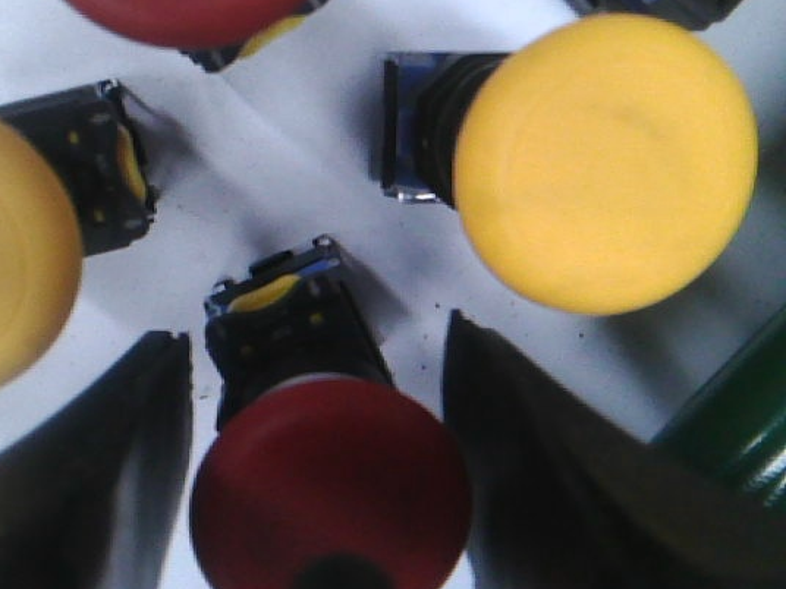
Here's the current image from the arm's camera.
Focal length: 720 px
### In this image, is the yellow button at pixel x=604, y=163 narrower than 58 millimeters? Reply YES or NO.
YES.

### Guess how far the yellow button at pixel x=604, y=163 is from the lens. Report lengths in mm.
About 89 millimeters.

